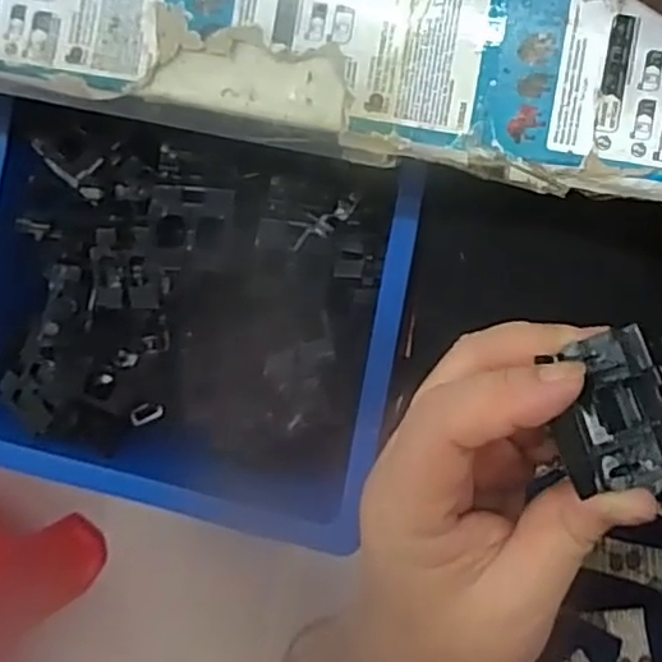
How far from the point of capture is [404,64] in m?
0.293

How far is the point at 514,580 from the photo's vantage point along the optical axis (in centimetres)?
23.0

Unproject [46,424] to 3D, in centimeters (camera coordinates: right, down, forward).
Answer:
(-18.2, 5.3, 59.4)

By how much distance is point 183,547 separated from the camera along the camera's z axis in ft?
4.376

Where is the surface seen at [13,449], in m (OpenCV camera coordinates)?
(-0.207, 0.069, 0.614)

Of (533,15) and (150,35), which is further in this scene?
(150,35)

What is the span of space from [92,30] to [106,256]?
0.612 ft

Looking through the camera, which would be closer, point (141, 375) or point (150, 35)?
point (150, 35)

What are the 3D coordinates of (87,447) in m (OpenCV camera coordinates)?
(-0.152, 0.068, 0.583)

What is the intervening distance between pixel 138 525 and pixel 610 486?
1.169 meters

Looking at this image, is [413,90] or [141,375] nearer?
[413,90]

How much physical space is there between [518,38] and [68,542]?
1185 mm

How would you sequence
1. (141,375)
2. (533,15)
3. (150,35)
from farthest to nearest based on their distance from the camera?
1. (141,375)
2. (150,35)
3. (533,15)

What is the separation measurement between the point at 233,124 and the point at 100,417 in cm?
30.3

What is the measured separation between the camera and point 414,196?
460 millimetres

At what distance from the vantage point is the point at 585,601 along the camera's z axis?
0.947 feet

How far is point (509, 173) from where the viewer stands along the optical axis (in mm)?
287

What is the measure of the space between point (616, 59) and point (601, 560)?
197 mm

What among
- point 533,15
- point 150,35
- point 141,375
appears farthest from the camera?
point 141,375

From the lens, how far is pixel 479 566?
23.3 centimetres

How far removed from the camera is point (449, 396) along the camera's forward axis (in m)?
0.213

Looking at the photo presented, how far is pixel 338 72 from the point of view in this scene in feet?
0.993

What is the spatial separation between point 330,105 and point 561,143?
9.9cm
